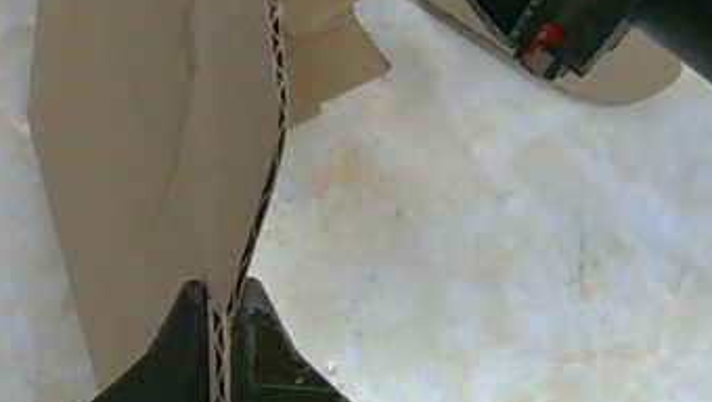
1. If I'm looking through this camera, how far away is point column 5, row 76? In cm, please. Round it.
32 cm.
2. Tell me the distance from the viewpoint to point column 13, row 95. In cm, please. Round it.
31 cm.
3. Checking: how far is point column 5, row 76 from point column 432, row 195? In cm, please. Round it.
17 cm.
